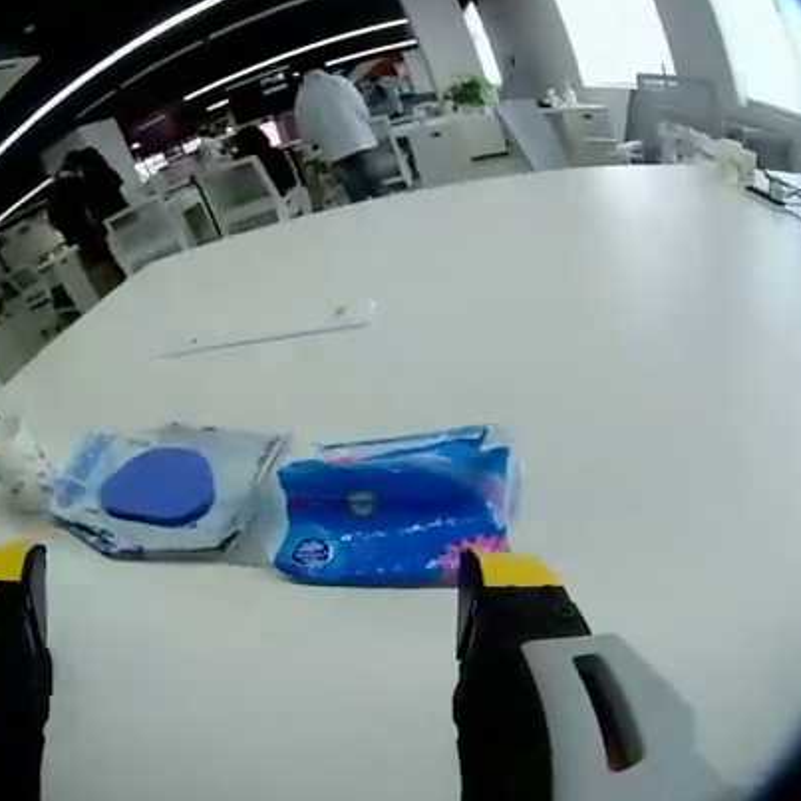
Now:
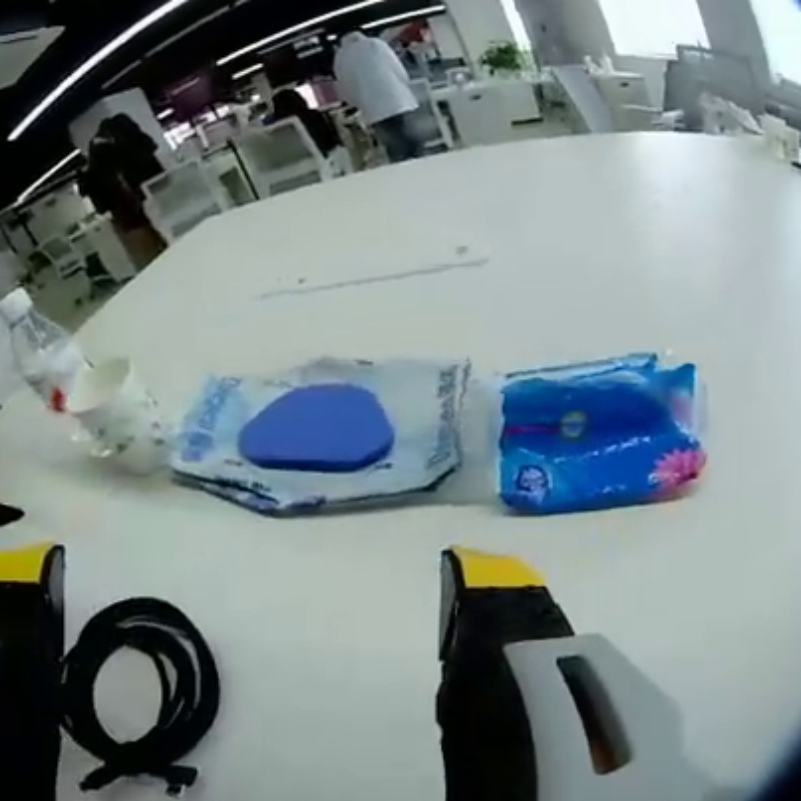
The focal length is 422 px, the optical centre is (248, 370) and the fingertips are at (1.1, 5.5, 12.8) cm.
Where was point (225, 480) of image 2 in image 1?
[82, 524]
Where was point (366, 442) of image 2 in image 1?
[187, 502]
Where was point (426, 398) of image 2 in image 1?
[247, 466]
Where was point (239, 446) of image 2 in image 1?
[100, 496]
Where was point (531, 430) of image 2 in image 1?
[319, 505]
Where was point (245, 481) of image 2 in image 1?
[95, 527]
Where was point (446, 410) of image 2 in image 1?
[256, 479]
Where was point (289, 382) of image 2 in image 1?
[149, 442]
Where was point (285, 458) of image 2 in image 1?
[126, 510]
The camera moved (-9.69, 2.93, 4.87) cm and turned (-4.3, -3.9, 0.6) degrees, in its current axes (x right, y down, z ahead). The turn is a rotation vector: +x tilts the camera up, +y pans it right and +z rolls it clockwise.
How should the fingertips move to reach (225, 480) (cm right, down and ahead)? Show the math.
In image 1: (82, 524)
Lens distortion: too large to triangulate
Estimated depth ≈ 27.9 cm
Right of the camera ≈ -1.5 cm
Down from the camera ≈ 7.5 cm
Offset = (right, down, depth) − fingertips = (-1.5, 7.5, 27.9) − (1.1, 5.5, 12.8) = (-2.6, 2.0, 15.1) cm
Would the fingertips close on that exact spot? no
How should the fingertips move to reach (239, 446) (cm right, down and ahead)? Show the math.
In image 1: (100, 496)
Lens distortion: too large to triangulate
Estimated depth ≈ 30.0 cm
Right of the camera = (x − centre x) × depth / focal length = (239 − 248) × 30.0 / 422 = -0.6 cm
Down from the camera = (y − centre y) × depth / focal length = (446 − 370) × 30.0 / 422 = 5.4 cm
Offset = (right, down, depth) − fingertips = (-0.6, 5.4, 30.0) − (1.1, 5.5, 12.8) = (-1.7, -0.1, 17.2) cm
Would the fingertips close on that exact spot? no
